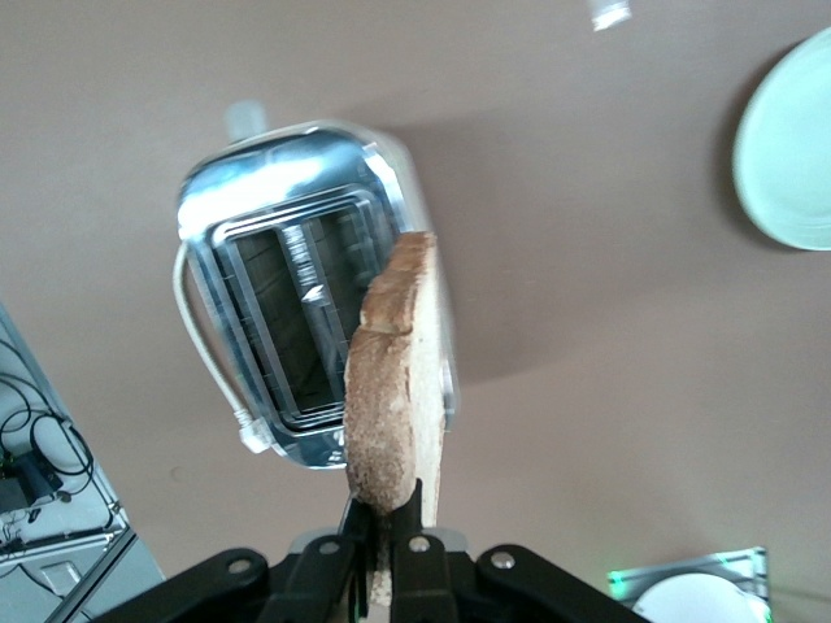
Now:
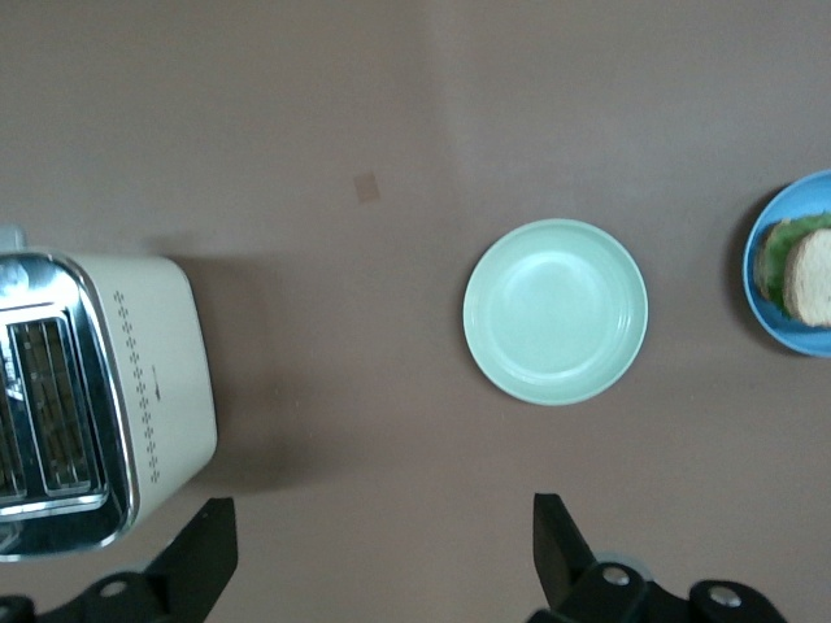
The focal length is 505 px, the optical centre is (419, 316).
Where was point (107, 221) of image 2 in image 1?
[293, 93]
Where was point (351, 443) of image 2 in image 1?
[590, 318]
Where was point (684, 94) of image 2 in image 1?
out of view
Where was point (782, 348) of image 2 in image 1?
out of view
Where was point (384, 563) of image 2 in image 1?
[624, 435]
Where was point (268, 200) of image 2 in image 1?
[486, 40]
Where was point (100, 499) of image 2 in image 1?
hidden
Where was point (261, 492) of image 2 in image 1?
[493, 379]
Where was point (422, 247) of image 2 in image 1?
[678, 78]
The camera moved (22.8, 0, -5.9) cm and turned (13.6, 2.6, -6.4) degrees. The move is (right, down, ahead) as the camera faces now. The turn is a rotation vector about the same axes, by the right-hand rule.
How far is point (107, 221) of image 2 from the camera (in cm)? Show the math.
Match in image 1: (293, 93)
Lens distortion: small
With the camera's turn undone = (293, 93) rotated by (-13.6, -2.6, 6.4) degrees = (296, 210)
Parallax in x = 296 - 107 = 189 px
Pixels from centre = 296 - 419 = -123 px
Depth = (focal length × move right - pixels from centre × move ahead) / parallax = (505 × 22.8 - (-123) × (-5.9)) / 189 = (11514 - 725.7) / 189 = 10788.3 / 189 = 57.1 cm
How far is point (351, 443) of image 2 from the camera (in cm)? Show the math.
Match in image 1: (590, 318)
Lens distortion: small
With the camera's turn undone = (590, 318) rotated by (-13.6, -2.6, 6.4) degrees = (562, 458)
Parallax in x = 562 - 351 = 211 px
Pixels from centre = 562 - 419 = 143 px
Depth = (focal length × move right - pixels from centre × move ahead) / parallax = (505 × 22.8 - 143 × (-5.9)) / 211 = (11514 - (-843.7)) / 211 = 12357.7 / 211 = 58.6 cm
